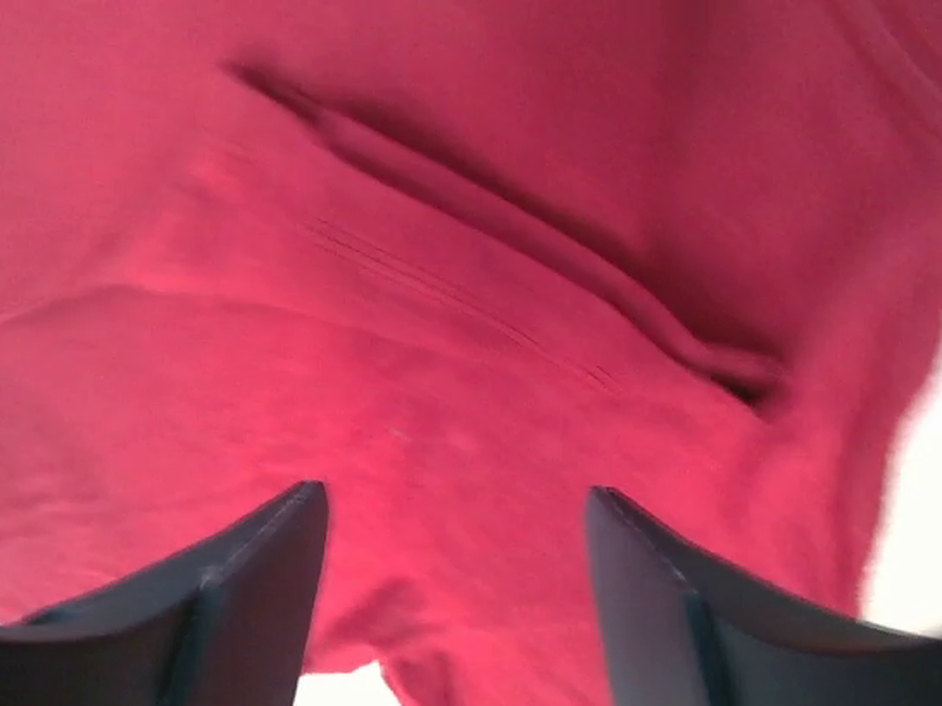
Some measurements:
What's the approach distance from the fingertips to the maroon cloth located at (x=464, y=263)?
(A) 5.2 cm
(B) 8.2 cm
B
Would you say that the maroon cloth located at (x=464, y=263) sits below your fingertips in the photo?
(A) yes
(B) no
B
